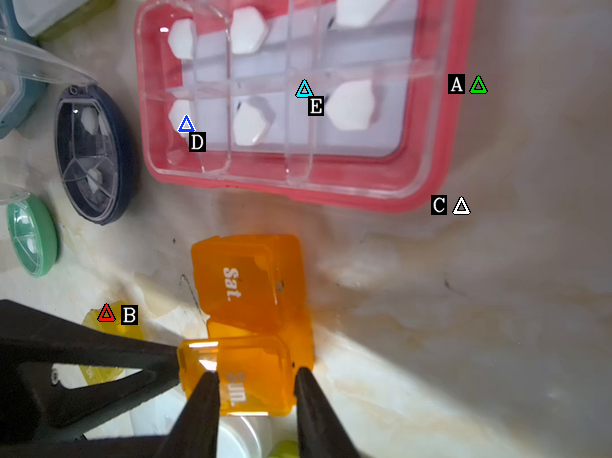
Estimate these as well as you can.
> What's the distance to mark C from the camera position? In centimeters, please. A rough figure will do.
9
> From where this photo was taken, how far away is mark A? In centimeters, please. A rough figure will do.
8
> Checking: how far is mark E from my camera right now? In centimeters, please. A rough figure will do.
10
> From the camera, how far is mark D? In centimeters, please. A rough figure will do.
12
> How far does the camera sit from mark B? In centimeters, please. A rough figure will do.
17
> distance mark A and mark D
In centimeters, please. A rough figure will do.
10
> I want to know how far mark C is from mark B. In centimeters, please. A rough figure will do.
20
